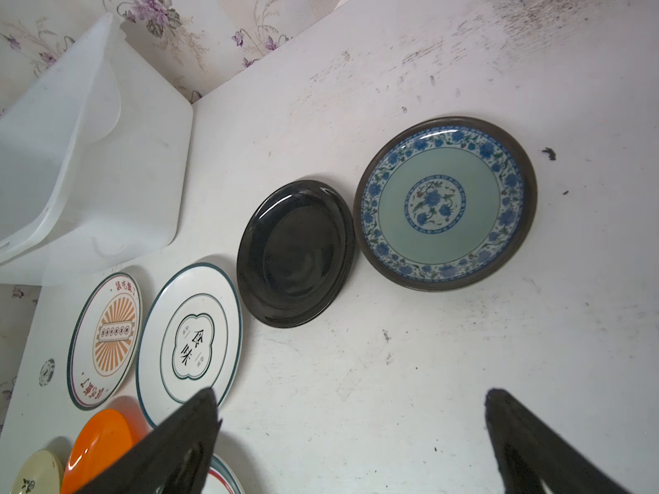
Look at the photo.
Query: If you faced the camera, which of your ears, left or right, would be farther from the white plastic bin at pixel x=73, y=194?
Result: left
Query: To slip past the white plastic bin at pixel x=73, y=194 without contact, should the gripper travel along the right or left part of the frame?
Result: right
